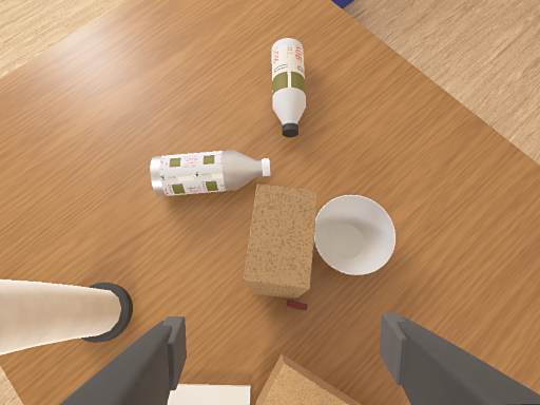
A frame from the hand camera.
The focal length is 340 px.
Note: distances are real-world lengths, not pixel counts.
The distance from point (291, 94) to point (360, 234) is 10.8 in.
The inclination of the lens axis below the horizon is 72°.
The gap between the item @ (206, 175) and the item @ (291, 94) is 2.3 in.
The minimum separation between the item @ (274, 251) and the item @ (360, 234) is 0.5 in.
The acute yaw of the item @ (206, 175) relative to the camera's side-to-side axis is 5°.
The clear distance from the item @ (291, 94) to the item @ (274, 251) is 6.9 in.
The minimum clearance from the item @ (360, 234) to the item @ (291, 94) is 5.8 in.
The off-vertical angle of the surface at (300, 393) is 90°.
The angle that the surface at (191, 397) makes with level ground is 0°.
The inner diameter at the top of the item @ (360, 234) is 4.9 in.
